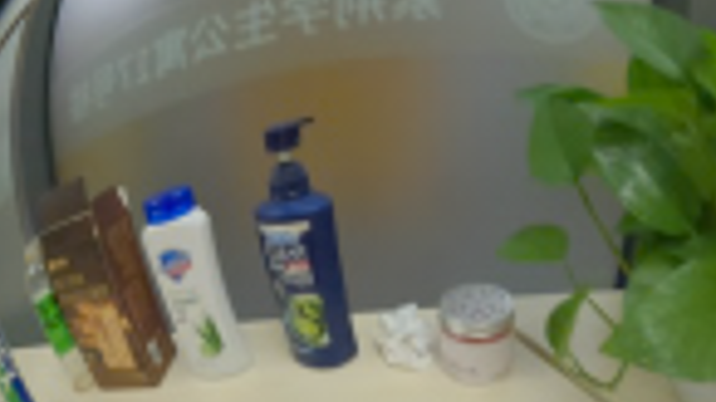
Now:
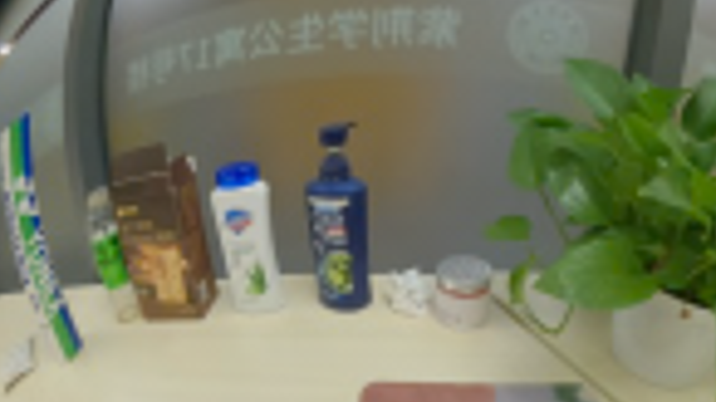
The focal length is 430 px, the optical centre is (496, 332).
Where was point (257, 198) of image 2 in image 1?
[195, 232]
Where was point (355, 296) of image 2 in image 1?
[335, 348]
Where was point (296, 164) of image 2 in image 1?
[257, 182]
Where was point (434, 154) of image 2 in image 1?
[425, 154]
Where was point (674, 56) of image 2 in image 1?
[712, 14]
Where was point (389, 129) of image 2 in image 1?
[366, 128]
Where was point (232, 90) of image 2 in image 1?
[177, 103]
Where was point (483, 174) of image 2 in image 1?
[489, 174]
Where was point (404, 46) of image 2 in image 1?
[376, 22]
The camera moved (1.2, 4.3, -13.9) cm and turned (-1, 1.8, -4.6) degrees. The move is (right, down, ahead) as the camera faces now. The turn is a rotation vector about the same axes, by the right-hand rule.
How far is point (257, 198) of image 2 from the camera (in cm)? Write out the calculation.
Match in image 1: (195, 232)
Lens distortion: too large to triangulate
Depth by eye ≈ 43.4 cm
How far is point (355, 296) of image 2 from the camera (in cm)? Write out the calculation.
Match in image 1: (335, 348)
Lens distortion: too large to triangulate
Depth by eye ≈ 53.5 cm
